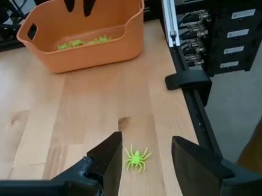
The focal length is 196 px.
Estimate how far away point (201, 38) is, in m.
0.467
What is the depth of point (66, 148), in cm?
24.9
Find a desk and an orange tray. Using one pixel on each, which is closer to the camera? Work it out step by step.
Desk: at (5, 120), depth ≈ 30.5 cm
Orange tray: at (84, 36), depth ≈ 41.4 cm
Compare the depths: 30.5 < 41.4
Closer to the camera: desk
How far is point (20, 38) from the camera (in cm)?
30.5
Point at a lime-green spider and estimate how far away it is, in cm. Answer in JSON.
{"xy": [136, 158], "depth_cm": 21.8}
